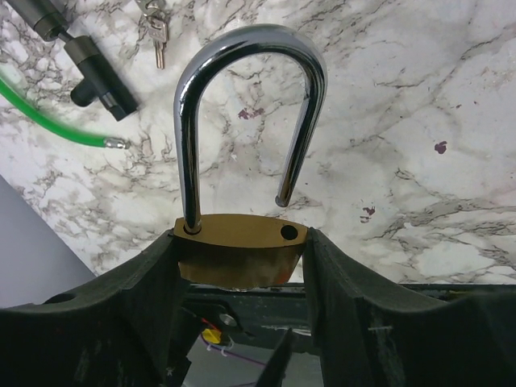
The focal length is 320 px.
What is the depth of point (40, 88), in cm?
35.7
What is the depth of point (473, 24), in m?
0.17
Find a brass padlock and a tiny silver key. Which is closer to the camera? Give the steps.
Brass padlock: at (231, 250), depth ~ 13.0 cm
Tiny silver key: at (158, 27), depth ~ 24.8 cm
Compare the depths: 13.0 < 24.8
Closer to the camera: brass padlock
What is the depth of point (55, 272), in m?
0.64
